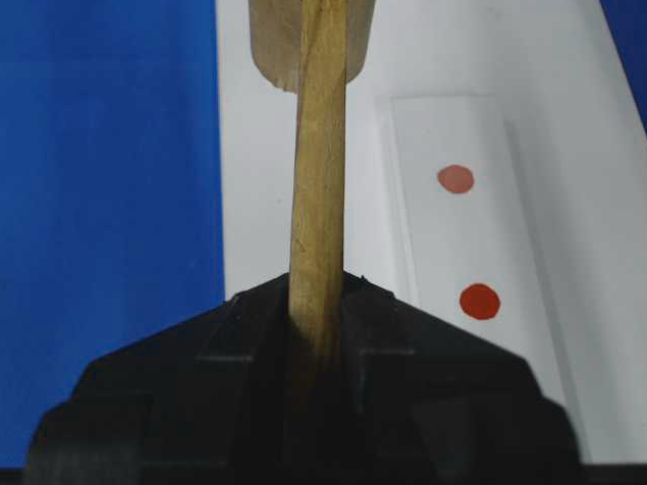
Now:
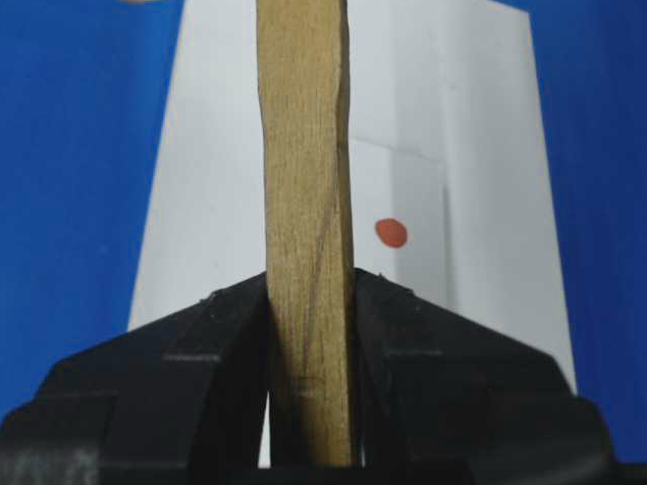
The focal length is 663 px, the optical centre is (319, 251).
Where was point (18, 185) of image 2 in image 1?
[106, 221]
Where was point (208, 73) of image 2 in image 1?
[252, 75]
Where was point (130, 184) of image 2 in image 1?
[201, 196]
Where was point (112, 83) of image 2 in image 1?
[168, 109]
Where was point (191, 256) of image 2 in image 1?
[266, 248]
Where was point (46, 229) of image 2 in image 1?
[136, 254]
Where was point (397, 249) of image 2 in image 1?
[465, 194]
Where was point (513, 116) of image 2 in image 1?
[574, 27]
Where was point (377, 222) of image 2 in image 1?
[439, 173]
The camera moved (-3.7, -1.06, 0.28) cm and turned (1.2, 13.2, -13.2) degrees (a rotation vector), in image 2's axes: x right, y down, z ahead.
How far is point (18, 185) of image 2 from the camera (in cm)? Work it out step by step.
In image 1: (106, 221)
Lens distortion: small
Without the rotation = (106, 221) rotated by (-1.2, -13.2, 13.2) degrees = (-65, 161)
Shift in x = -65 - 18 = -83 px
Pixels from centre = -65 - 319 = -384 px
Depth = (focal length * move right - pixels from centre * move ahead) / shift = (663 * (-3.7) - (-384) * 0.28) / (-83) = (-2453.1 - (-107.52)) / (-83) = -2345.58 / (-83) = 28.3 cm
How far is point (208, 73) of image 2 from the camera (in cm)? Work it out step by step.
In image 1: (252, 75)
Lens distortion: small
Without the rotation = (252, 75) rotated by (-1.2, -13.2, 13.2) degrees = (137, 53)
Shift in x = 137 - 208 = -71 px
Pixels from centre = 137 - 319 = -182 px
Depth = (focal length * move right - pixels from centre * move ahead) / shift = (663 * (-3.7) - (-182) * 0.28) / (-71) = (-2453.1 - (-50.96)) / (-71) = -2402.14 / (-71) = 33.8 cm
